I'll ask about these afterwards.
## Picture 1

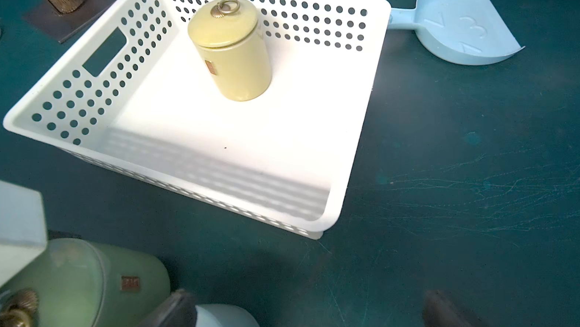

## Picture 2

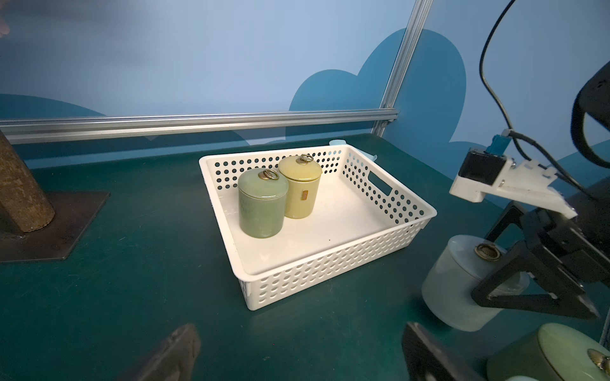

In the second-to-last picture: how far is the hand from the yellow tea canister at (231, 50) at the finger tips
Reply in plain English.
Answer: The yellow tea canister at (231, 50) is 259 mm away.
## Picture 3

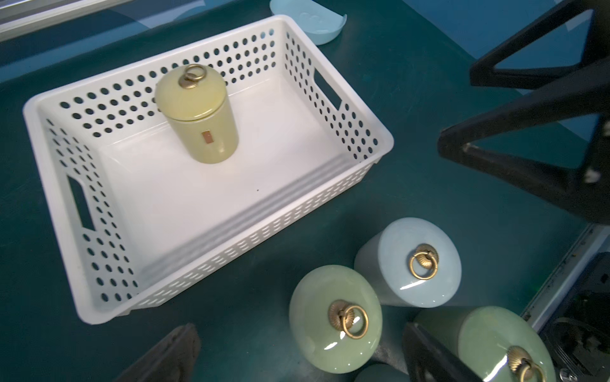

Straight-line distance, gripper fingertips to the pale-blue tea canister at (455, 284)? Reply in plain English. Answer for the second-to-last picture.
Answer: Close to 232 mm.
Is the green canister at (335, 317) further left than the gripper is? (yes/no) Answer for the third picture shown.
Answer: no
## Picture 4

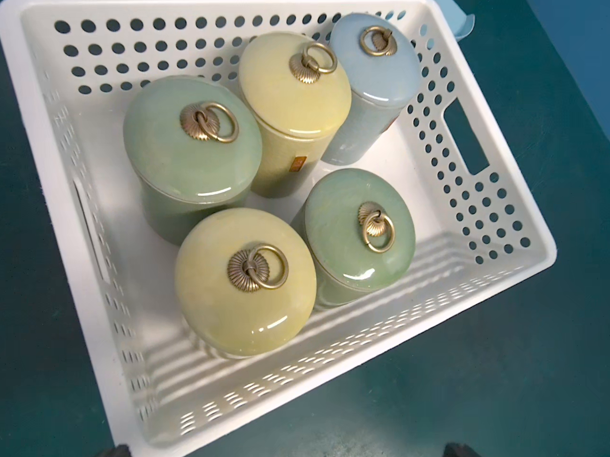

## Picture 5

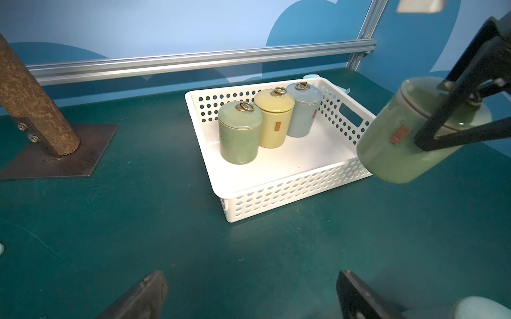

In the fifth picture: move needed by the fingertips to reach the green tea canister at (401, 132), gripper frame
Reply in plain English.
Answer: 148 mm to the right, 42 mm up and 113 mm forward to reach the green tea canister at (401, 132).
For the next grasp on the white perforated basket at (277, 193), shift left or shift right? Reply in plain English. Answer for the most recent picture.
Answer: That's right.
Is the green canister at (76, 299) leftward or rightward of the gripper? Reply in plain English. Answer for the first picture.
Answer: That's left.
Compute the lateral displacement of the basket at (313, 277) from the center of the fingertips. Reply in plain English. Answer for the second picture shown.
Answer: Roughly 17 mm to the right for the basket at (313, 277).
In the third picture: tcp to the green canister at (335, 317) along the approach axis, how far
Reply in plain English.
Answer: It's 52 mm.
